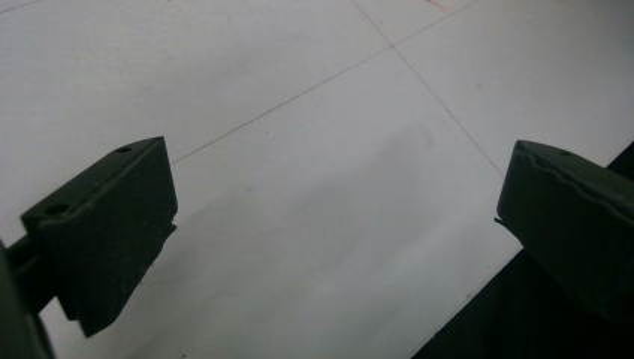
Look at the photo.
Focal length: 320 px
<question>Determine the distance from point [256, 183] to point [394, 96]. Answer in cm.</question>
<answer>7.4 centimeters</answer>
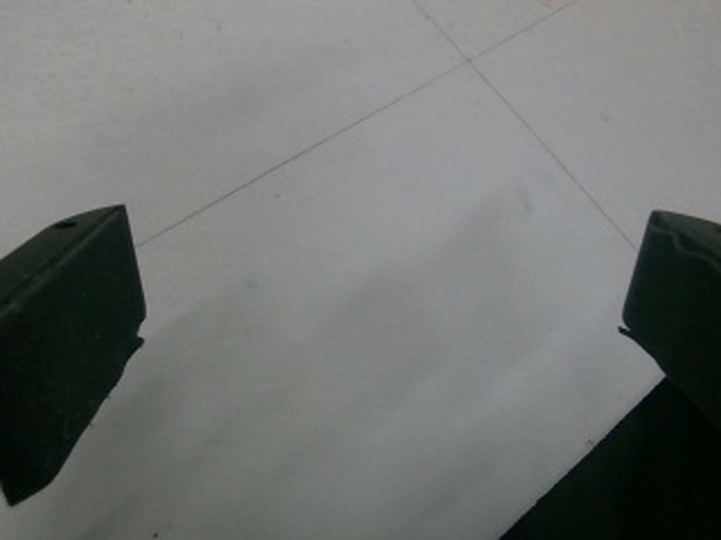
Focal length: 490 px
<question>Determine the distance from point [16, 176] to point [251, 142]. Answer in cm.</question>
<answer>5.8 centimeters</answer>
